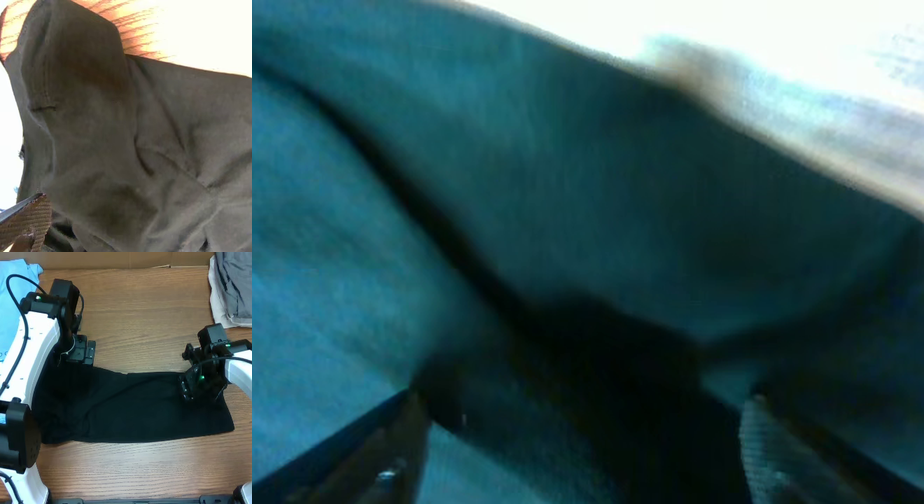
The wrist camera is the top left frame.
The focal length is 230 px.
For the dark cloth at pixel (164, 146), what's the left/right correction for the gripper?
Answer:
0.7 centimetres to the right, approximately.
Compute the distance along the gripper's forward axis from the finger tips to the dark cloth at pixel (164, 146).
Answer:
11.9 centimetres.
